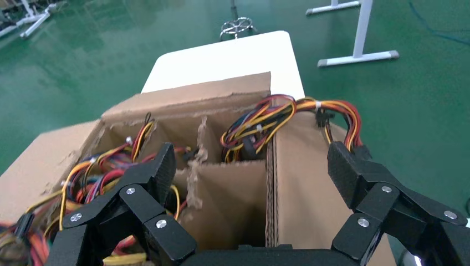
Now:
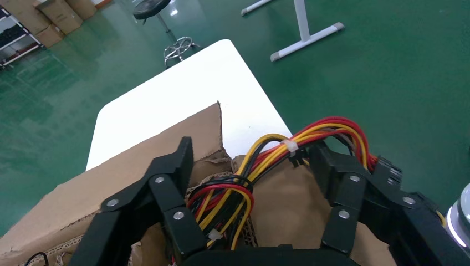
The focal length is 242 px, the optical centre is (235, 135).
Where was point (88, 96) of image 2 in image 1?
[140, 44]
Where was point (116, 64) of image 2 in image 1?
[174, 22]
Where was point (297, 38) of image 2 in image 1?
[349, 53]
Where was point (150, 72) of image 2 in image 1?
[202, 40]
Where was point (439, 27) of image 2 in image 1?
out of view
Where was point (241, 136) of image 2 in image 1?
hidden
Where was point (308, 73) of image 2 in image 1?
[347, 88]
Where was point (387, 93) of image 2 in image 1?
[414, 130]
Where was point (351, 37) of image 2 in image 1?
[401, 69]
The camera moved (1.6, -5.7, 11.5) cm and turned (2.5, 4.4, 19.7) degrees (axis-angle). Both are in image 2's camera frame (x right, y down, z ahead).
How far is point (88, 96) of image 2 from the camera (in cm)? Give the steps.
In image 1: (140, 44)
Lens distortion: small
Without the rotation = (140, 44) rotated by (-2.5, -4.4, -19.7) degrees = (95, 94)
Disparity in x = 95 - 88 = 7 px, too small to triangulate
Estimated depth ≈ 279.6 cm
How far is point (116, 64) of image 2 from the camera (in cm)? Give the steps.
In image 1: (174, 22)
Lens distortion: small
Without the rotation = (174, 22) rotated by (-2.5, -4.4, -19.7) degrees = (122, 62)
Disparity in x = 122 - 116 = 6 px, too small to triangulate
Estimated depth ≈ 306.9 cm
